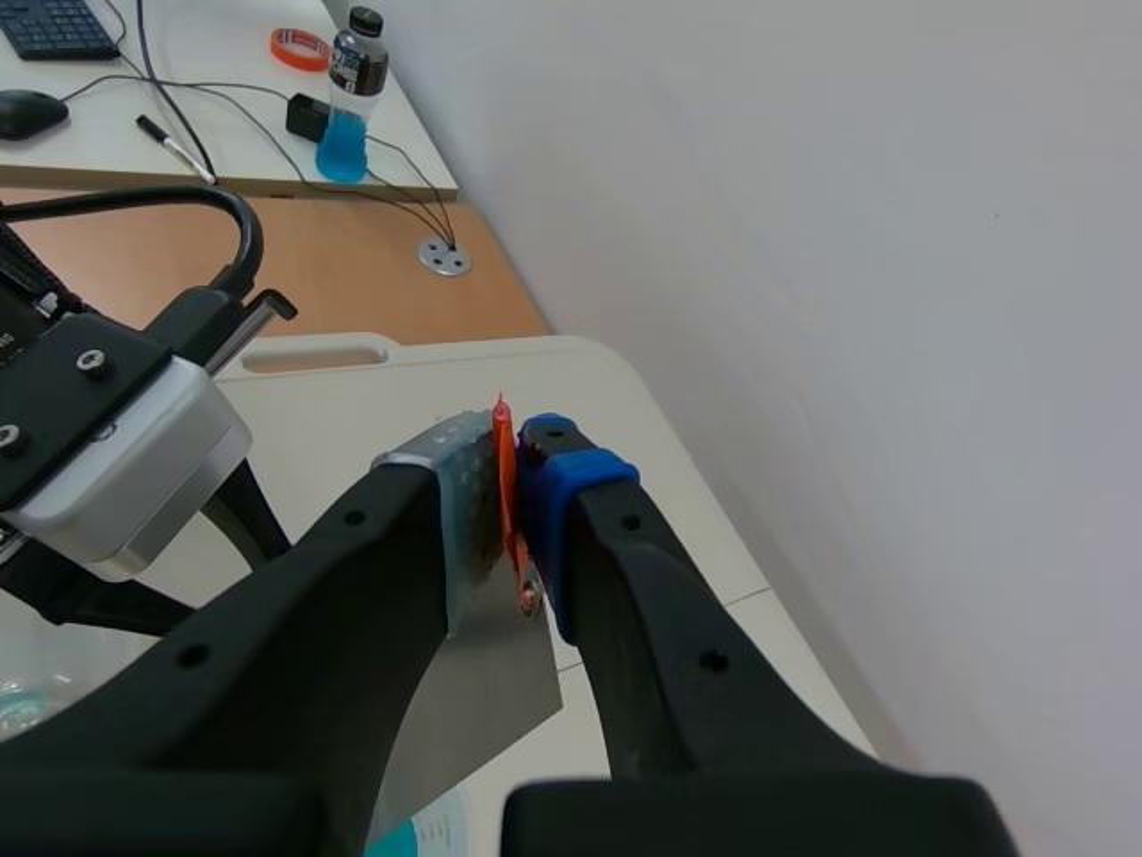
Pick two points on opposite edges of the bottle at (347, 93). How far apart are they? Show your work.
Actual size ≈ 5.8 cm
Edges: (331, 90), (377, 99)
Apparent size = √((377 − 331)² + (99 − 90)²) = 47 px
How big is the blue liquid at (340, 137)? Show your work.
Actual size ≈ 9.0 cm
Edges: (340, 111), (340, 181)
Apparent size = 181 − 111 = 70 px
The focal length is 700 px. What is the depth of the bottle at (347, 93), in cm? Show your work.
Depth = focal length × actual size / apparent size = 700 × 5.8 / 47 = 86.4 cm
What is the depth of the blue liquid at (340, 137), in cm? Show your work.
Depth = focal length × actual size / apparent size = 700 × 9.0 / 70 = 90.0 cm
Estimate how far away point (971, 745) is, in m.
0.57
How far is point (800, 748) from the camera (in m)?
0.06
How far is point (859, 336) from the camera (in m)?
0.60
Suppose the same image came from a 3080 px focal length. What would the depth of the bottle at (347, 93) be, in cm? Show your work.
Depth = focal length × actual size / apparent size = 3080 × 5.8 / 47 = 380.1 cm
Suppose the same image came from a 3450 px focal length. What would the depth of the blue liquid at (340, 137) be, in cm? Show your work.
Depth = focal length × actual size / apparent size = 3450 × 9.0 / 70 = 443.6 cm
